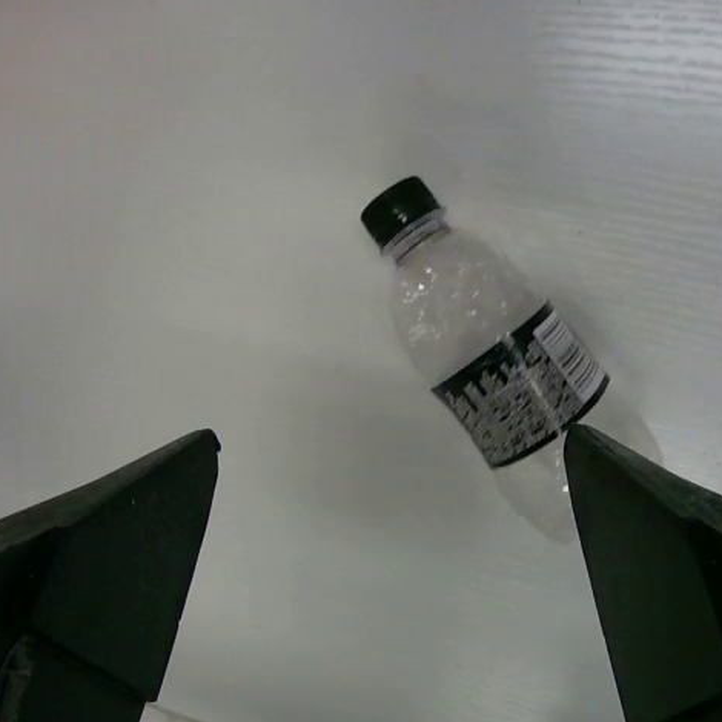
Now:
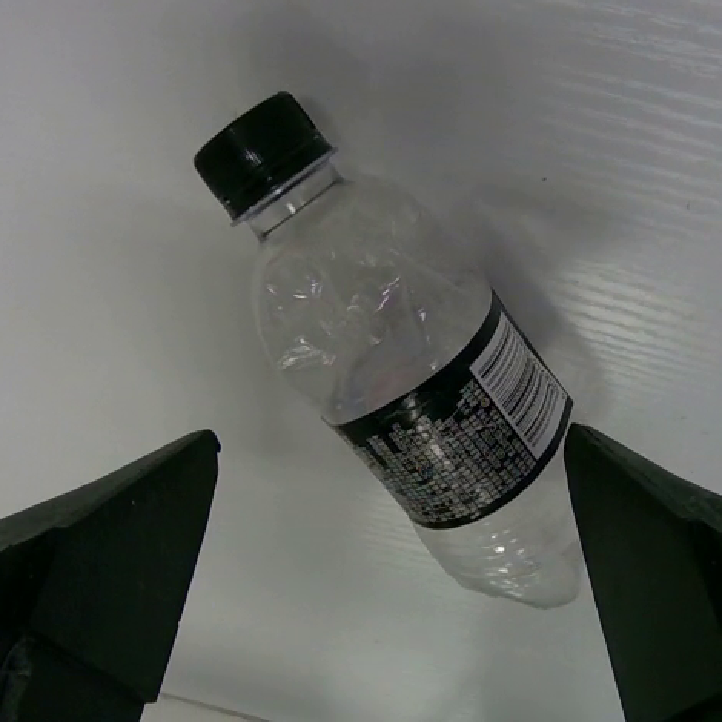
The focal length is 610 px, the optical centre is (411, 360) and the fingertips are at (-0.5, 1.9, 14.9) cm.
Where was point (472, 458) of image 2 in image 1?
[537, 396]
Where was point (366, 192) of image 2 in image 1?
[461, 235]
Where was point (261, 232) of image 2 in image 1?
[396, 256]
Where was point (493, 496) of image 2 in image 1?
[553, 427]
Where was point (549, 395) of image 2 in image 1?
[591, 365]
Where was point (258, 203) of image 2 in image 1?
[394, 238]
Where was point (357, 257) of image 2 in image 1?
[454, 274]
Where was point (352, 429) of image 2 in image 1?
[450, 384]
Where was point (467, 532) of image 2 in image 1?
[533, 461]
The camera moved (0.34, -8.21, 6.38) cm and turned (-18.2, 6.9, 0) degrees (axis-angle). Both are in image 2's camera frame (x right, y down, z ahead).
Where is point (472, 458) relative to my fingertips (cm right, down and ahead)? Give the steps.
Match in image 1: (537, 396)
Lens distortion: small
Corrected for the turn = (537, 396) rotated by (18.2, -6.9, 0) degrees = (464, 199)
Disparity in y = 199 - 458 = -259 px
Pixels from centre = 199 - 360 = -161 px
Depth = (focal length * move down - pixels from centre * move ahead) / disparity = (610 * (-8.21) - (-161) * 6.38) / (-259) = (-5008.1 - (-1027.18)) / (-259) = -3980.92 / (-259) = 15.4 cm
Right of the camera = (x - centre x) * depth / focal length = (472 - 411) * 15.4 / 610 = 1.5 cm
Down from the camera = (y - centre y) * depth / focal length = (458 - 360) * 15.4 / 610 = 2.5 cm
From the fingertips = (right, down, depth) - fingertips = (1.5, 2.5, 15.4) - (-0.5, 1.9, 14.9) = (2.0, 0.6, 0.5) cm
If I closed now, would that point be between the fingertips? maybe
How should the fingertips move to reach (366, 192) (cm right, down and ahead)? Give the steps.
Match in image 1: (461, 235)
Lens distortion: small
Corrected for the turn = (461, 235) rotated by (18.2, -6.9, 0) degrees = (388, 11)
Disparity in y = 11 - 192 = -181 px
Pixels from centre = 11 - 360 = -349 px
Depth = (focal length * move down - pixels from centre * move ahead) / disparity = (610 * (-8.21) - (-349) * 6.38) / (-181) = (-5008.1 - (-2226.62)) / (-181) = -2781.48 / (-181) = 15.4 cm
Right of the camera = (x - centre x) * depth / focal length = (366 - 411) * 15.4 / 610 = -1.1 cm
Down from the camera = (y - centre y) * depth / focal length = (192 - 360) * 15.4 / 610 = -4.2 cm
From the fingertips = (right, down, depth) - fingertips = (-1.1, -4.2, 15.4) - (-0.5, 1.9, 14.9) = (-0.6, -6.1, 0.5) cm
If I closed now, would that point be between the fingertips? no
